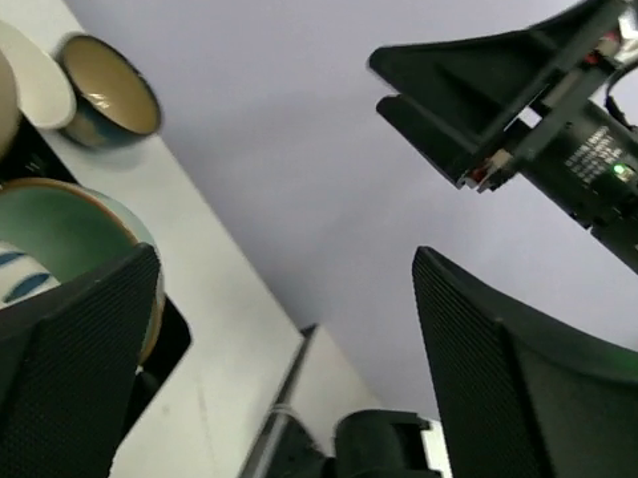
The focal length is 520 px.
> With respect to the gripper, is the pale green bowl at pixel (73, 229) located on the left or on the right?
left
